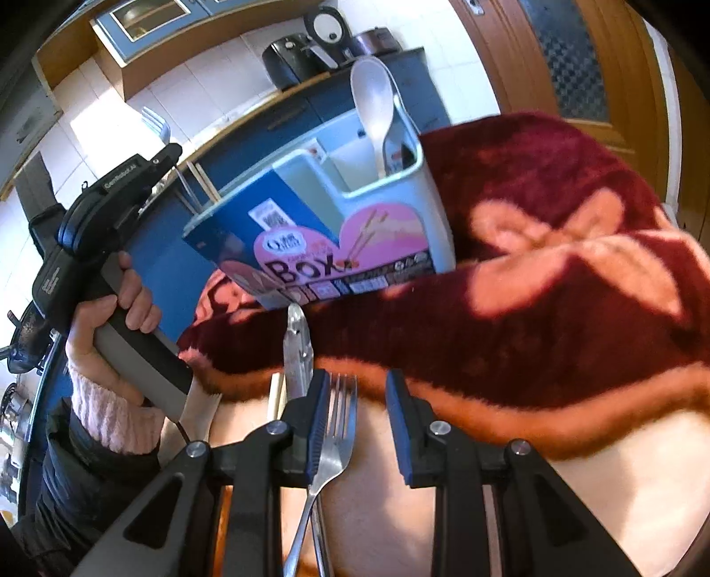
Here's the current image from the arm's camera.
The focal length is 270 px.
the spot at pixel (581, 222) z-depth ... 6 inches
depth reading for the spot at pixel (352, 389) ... 6 inches
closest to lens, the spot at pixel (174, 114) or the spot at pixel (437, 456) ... the spot at pixel (437, 456)
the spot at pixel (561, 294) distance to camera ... 5 inches
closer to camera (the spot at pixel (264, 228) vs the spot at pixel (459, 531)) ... the spot at pixel (459, 531)
